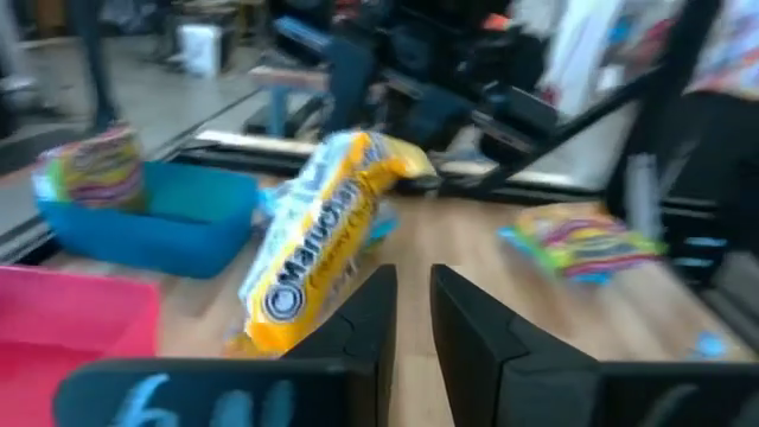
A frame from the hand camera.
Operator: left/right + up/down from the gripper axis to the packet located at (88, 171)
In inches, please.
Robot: The in-plane displacement from the gripper axis to the packet located at (88, 171) amounts to 11.9 inches to the left and 1.2 inches down.
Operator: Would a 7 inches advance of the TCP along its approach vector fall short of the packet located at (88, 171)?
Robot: yes
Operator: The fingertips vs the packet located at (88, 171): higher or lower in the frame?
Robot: In the frame, the fingertips appear lower than the packet located at (88, 171).
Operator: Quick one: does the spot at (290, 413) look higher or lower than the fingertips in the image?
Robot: In the image, the spot at (290, 413) appears lower than the fingertips.
